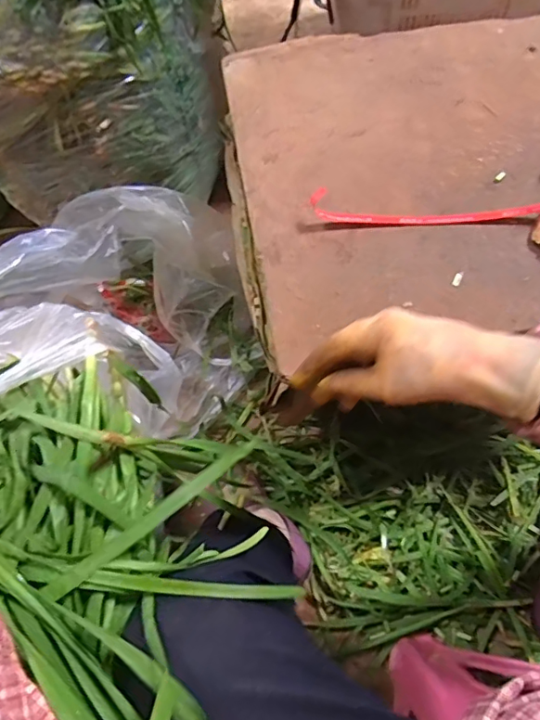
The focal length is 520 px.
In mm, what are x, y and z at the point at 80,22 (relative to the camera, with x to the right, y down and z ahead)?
(-216, -389, 609)

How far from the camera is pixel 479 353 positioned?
1.181ft

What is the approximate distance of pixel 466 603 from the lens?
0.719 meters

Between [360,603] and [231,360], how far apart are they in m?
0.424

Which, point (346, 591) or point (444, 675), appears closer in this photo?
point (444, 675)

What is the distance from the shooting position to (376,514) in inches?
30.56

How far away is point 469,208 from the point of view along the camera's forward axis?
1.812 ft

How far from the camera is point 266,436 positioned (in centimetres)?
85.7

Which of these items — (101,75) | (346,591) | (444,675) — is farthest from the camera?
(346,591)

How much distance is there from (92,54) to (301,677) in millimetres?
690

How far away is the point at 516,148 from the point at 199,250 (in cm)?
43.7

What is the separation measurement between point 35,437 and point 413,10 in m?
0.879

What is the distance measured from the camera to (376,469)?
0.793 m

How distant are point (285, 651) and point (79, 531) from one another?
0.174m

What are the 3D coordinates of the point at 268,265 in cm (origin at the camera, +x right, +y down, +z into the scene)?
(0.0, -10.3, 56.5)

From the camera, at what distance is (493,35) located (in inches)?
24.85

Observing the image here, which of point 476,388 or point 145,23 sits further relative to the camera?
point 145,23

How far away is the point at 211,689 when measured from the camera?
0.339 m

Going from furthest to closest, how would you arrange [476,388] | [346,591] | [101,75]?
[346,591]
[101,75]
[476,388]

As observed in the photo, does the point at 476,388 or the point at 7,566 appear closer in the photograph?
the point at 476,388

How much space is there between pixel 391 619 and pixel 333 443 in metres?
0.260

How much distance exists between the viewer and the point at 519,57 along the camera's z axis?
621 mm

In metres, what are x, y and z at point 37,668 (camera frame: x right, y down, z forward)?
(-0.154, 0.206, 0.367)
